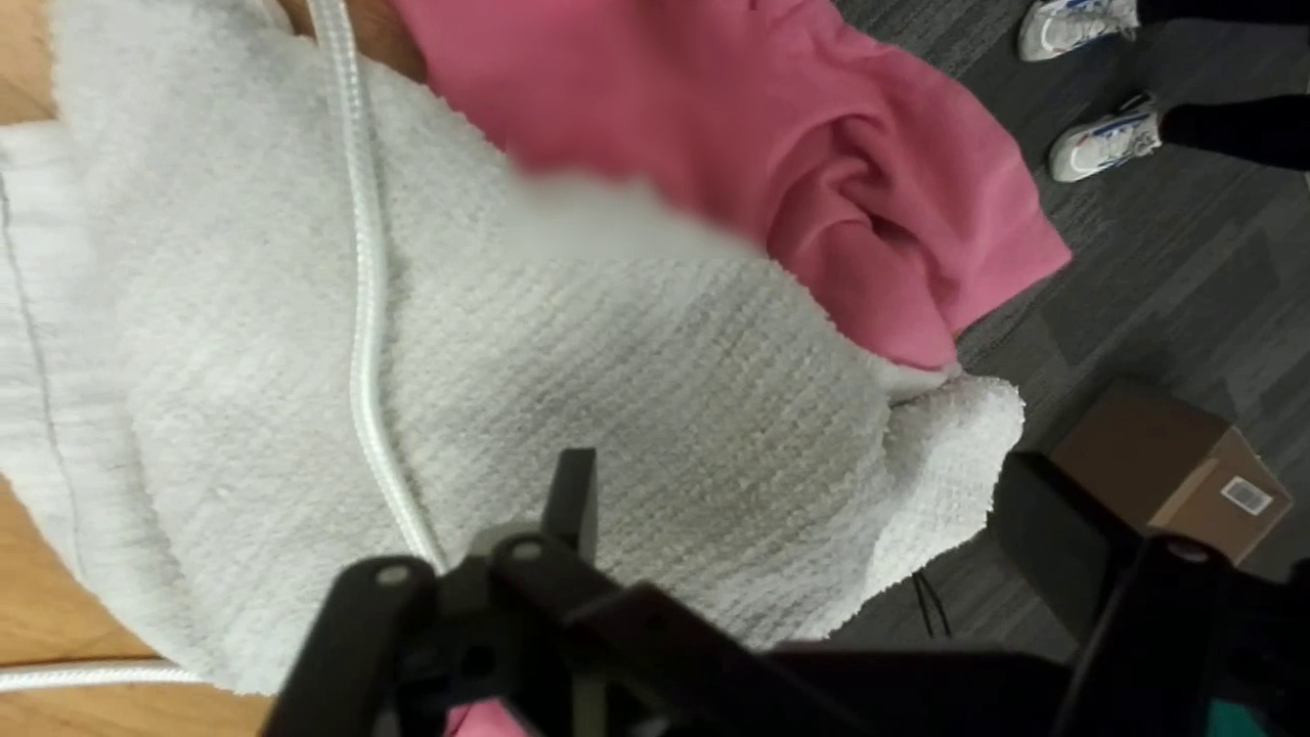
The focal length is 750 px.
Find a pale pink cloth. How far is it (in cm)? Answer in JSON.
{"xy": [793, 129], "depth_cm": 18.0}
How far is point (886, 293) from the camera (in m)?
0.181
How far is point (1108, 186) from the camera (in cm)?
140.1
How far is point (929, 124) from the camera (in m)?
0.179
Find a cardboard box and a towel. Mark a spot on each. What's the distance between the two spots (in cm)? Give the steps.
Cardboard box: pixel (1162, 459), depth ≈ 149.2 cm
Towel: pixel (598, 326), depth ≈ 16.9 cm
Gap in the image plane ≈ 103.0 cm
Depth gap = 149.2 − 16.9 = 132.3 cm
Total distance = √(gap in the image plane² + depth gap²) = √(103.0² + 132.3²) = 167.7 cm
